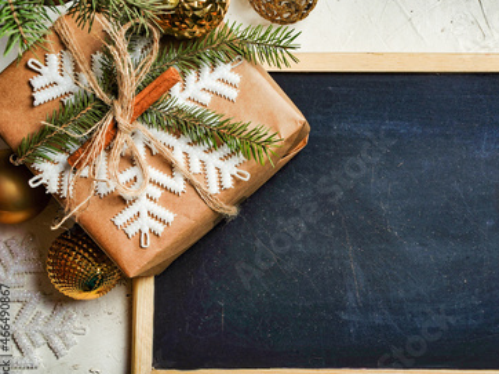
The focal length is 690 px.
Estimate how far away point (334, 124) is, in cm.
43.6
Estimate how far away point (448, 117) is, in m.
0.437
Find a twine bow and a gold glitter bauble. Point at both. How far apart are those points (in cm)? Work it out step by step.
Twine bow: at (123, 120), depth ≈ 37.8 cm
Gold glitter bauble: at (80, 267), depth ≈ 40.4 cm
Gap in the image plane ≈ 8.8 cm
Depth gap = 40.4 - 37.8 = 2.6 cm
Straight-line distance = √(gap in the image plane² + depth gap²) = √(8.8² + 2.6²) = 9.2 cm
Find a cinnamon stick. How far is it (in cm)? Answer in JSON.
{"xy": [137, 108], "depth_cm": 38.2}
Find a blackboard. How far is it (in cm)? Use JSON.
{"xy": [407, 235], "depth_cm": 43.7}
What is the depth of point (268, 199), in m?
0.435
